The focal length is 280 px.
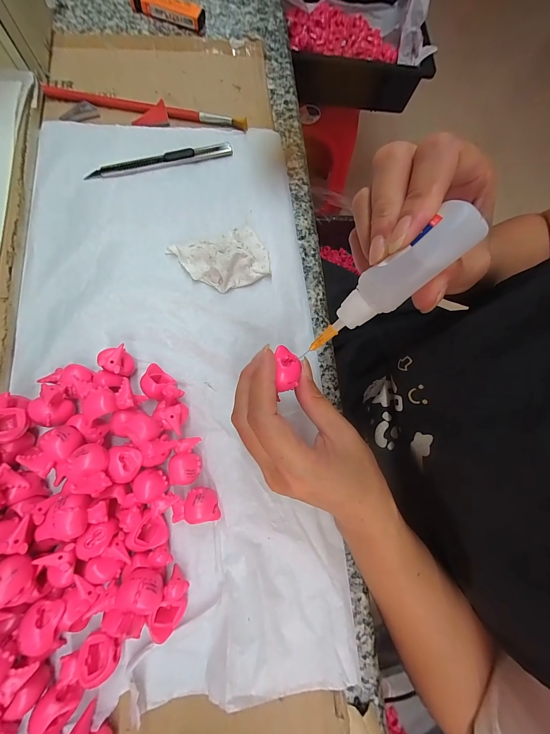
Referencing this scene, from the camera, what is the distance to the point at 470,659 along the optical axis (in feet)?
0.629

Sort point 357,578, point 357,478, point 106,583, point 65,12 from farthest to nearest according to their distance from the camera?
point 65,12 → point 357,578 → point 106,583 → point 357,478

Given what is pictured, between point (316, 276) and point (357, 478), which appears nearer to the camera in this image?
point (357, 478)

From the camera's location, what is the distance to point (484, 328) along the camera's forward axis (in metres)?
0.194

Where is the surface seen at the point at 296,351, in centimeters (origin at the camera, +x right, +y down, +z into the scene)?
(1.9, -1.4, 24.4)

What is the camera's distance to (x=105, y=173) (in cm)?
25.8

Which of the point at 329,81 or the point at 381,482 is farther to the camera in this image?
the point at 329,81

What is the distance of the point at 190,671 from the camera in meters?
0.186

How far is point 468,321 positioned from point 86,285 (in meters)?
0.300

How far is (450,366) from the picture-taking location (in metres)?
0.210

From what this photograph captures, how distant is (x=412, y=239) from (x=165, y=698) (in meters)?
0.304

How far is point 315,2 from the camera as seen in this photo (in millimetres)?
643

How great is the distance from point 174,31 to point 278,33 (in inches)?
4.85

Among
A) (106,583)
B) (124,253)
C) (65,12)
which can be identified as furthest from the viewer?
(65,12)

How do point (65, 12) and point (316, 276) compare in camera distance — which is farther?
point (65, 12)

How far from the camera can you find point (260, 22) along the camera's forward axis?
0.338 m

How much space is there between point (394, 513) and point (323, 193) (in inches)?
36.76

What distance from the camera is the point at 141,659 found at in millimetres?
177

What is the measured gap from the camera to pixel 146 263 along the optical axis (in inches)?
9.58

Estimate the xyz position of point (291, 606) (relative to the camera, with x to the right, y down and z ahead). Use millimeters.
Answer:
(12, 168, 195)

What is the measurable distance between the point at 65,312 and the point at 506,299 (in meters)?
0.328

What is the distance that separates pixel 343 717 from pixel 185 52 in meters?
0.610

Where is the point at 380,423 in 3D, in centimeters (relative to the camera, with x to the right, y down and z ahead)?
(9.9, 5.4, 26.3)
